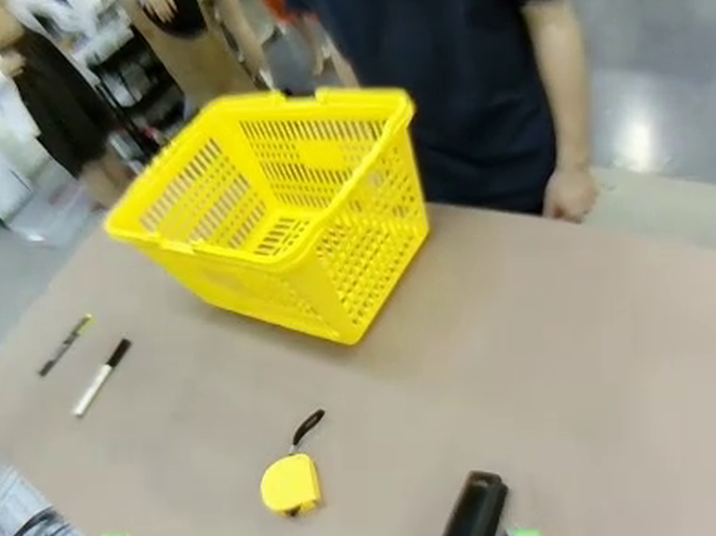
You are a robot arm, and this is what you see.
Work out how much farther the point at [59, 192] lies from the camera than the point at [587, 24] does. A rough figure will do.
946 millimeters
Work out how much farther the point at [122, 279] lies from the camera than the point at [179, 330] does. A rough figure will do.
154 millimeters
Work out how much farther the point at [35, 522] lies from the camera than the point at [416, 509] does. A rough figure will do.
367 millimeters
Is the point at [135, 529] nearer than 2000 millimeters to the camera or not?
yes
Quick check: how far is the point at [416, 509] from the point at [35, 522]? A rough figure will do.
724 millimeters
